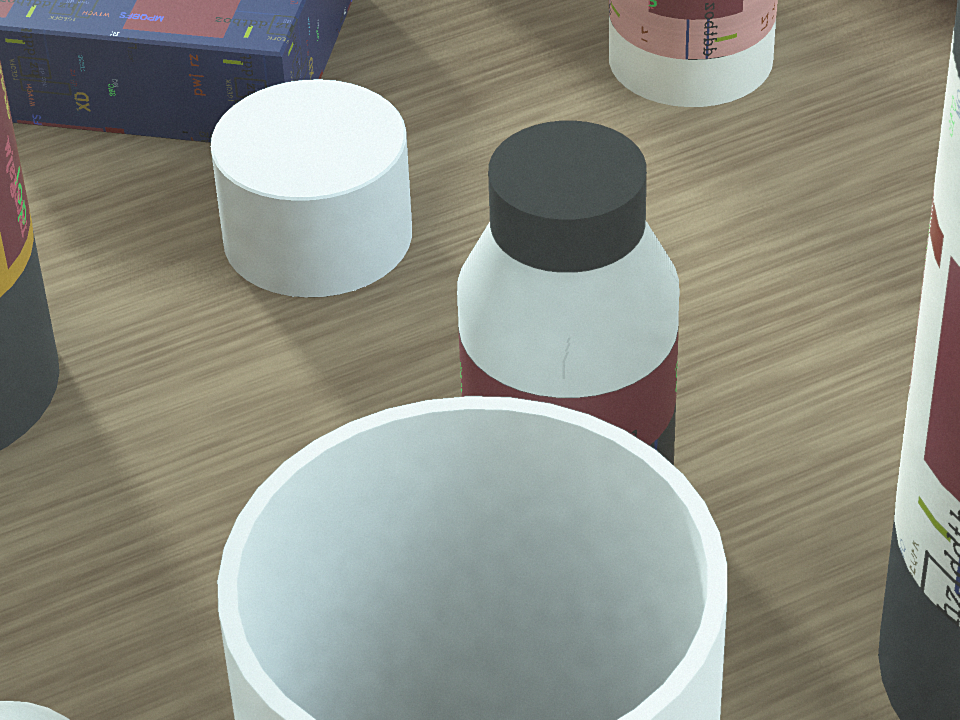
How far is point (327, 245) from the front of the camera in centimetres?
57.8

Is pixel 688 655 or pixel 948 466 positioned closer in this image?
pixel 688 655

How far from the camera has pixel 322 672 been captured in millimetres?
440

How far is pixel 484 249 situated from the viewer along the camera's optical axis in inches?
18.89

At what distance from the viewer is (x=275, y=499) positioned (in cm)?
40.2

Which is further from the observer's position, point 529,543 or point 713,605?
point 529,543

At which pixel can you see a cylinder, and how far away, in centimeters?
(313, 187), 57.1 centimeters

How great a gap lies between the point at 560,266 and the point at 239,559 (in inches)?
4.11

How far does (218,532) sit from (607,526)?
137 mm

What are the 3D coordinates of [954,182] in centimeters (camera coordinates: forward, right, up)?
(40.6, 7.8, 2.9)

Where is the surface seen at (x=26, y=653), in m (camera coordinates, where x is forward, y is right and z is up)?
(0.511, -0.093, -0.060)

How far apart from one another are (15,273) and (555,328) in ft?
0.431

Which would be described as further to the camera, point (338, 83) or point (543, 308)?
point (338, 83)

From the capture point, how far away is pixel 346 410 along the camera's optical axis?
0.561m

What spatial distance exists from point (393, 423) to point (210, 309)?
183mm

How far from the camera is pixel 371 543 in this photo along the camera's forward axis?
42.9cm

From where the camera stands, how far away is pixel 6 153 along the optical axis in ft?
1.706

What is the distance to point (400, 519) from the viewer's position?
0.429 m
